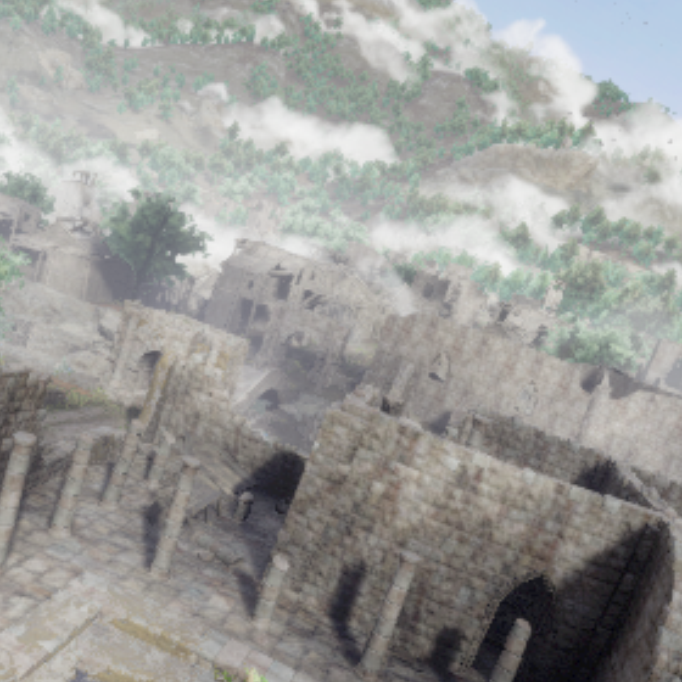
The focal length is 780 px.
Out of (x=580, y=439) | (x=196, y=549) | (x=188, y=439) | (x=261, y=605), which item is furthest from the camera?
(x=580, y=439)

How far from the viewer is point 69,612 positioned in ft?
63.0

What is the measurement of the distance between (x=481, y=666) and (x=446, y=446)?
7689mm

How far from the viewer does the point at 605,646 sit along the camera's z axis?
22.9m

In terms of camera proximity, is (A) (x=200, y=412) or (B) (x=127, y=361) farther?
(B) (x=127, y=361)

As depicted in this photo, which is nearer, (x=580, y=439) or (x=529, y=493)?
(x=529, y=493)

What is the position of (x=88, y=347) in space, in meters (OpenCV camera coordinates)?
(-23.82, 0.85, 72.17)

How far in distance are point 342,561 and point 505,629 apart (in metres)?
8.01

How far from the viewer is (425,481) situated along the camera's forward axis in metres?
24.3

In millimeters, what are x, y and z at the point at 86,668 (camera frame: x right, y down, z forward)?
(-6248, 8085, 18158)

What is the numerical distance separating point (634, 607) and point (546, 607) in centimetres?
315

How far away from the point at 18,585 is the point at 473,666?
14633 mm

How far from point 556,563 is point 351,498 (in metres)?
6.52

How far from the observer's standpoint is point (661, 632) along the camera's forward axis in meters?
18.8

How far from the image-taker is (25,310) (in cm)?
7711

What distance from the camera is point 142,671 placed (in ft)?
61.8

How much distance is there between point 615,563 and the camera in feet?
76.6

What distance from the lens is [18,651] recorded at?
17080 mm

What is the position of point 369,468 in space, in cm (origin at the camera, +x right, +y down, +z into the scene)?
(85, 417, 2460)

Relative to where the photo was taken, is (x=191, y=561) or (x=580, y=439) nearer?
(x=191, y=561)

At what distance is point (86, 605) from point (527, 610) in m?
18.4

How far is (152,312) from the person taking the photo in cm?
4630

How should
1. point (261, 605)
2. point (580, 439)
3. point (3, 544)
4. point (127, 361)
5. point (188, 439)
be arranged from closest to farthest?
point (3, 544) → point (261, 605) → point (188, 439) → point (127, 361) → point (580, 439)
